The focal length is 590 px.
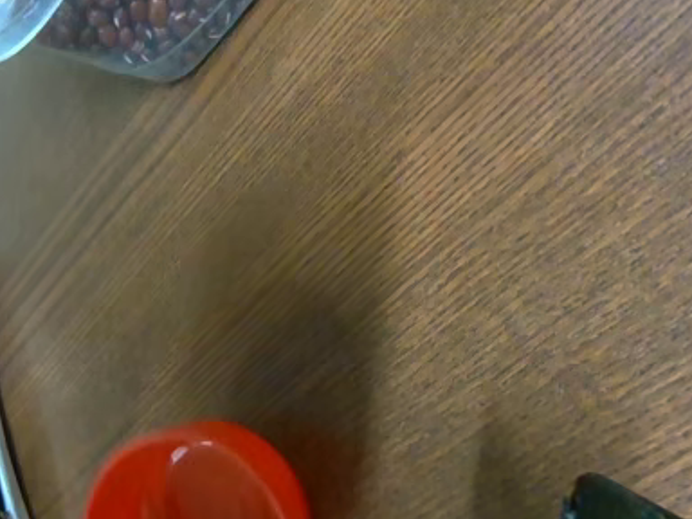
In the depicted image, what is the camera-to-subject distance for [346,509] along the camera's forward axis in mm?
152

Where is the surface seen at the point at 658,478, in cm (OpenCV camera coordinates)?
(6.1, 4.3, 11.9)

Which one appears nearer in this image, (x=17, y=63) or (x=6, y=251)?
(x=6, y=251)

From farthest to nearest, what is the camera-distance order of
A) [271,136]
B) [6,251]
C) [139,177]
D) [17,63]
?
[17,63] → [6,251] → [139,177] → [271,136]

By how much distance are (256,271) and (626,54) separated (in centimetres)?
11.1

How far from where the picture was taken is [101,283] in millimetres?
222

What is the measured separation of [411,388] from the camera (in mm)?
148

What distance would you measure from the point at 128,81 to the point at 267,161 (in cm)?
8.9

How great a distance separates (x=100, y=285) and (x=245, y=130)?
8.8 cm

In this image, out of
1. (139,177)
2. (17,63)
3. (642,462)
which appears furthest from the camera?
(17,63)

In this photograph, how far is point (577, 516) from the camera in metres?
0.094

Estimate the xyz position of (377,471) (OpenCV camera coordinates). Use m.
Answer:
(0.008, 0.054, 0.149)

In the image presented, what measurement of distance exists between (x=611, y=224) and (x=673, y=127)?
0.023 m

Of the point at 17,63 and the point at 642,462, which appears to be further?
the point at 17,63

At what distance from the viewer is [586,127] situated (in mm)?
137

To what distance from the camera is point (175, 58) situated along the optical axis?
0.196 m

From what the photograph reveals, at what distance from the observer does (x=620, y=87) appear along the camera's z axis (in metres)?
0.134

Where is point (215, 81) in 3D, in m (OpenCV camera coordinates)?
(-0.046, -0.062, 0.204)

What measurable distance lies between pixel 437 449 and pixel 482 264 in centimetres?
4.6

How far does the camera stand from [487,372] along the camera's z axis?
13.9 centimetres

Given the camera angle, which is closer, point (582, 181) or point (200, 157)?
point (582, 181)

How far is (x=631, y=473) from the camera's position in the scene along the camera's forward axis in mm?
121

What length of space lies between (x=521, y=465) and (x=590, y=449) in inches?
0.59
